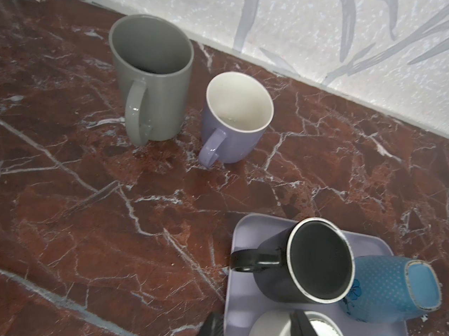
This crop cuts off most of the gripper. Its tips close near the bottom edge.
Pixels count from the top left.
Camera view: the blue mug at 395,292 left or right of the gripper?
Confirmed: right.
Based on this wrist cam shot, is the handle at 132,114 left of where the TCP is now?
yes
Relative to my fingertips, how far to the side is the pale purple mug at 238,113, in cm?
That's 2.4 cm left.
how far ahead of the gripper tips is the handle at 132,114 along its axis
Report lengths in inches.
Something like 7.1 in.
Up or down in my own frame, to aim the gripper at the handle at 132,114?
In the gripper's own frame, the vertical direction toward the handle at 132,114 is up.
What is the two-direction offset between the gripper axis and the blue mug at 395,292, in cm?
It's 15.6 cm right and 12.5 cm down in the gripper's frame.
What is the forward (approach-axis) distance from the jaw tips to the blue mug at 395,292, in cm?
Looks like 12.4 cm.
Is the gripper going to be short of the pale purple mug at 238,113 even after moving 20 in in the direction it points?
no
